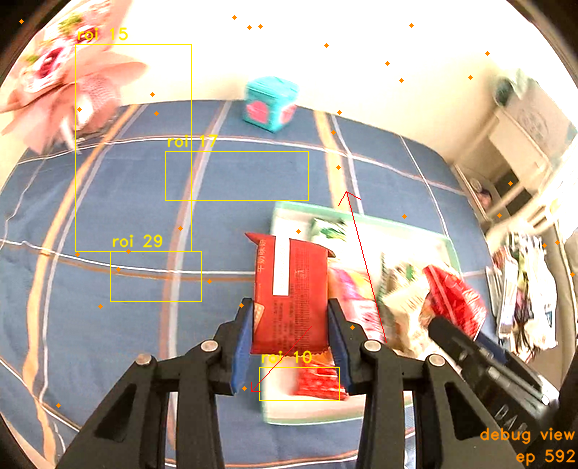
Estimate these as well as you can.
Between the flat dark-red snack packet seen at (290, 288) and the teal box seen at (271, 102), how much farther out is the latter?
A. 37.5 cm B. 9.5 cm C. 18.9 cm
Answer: C. 18.9 cm
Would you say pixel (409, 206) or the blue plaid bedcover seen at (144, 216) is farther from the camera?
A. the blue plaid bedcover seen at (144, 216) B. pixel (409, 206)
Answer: B. pixel (409, 206)
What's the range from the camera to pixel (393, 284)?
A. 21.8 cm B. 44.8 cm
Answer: A. 21.8 cm
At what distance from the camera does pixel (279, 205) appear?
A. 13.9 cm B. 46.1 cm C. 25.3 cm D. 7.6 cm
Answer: C. 25.3 cm
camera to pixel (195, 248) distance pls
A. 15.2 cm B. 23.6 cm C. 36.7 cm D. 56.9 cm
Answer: B. 23.6 cm
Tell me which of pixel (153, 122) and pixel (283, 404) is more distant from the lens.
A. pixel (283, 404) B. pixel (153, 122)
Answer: B. pixel (153, 122)
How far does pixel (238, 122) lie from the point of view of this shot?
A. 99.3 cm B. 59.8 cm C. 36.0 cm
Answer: C. 36.0 cm
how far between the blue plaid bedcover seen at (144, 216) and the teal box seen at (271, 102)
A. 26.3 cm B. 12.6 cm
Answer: A. 26.3 cm
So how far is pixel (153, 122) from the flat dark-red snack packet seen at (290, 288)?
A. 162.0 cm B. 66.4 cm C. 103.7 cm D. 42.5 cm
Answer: D. 42.5 cm
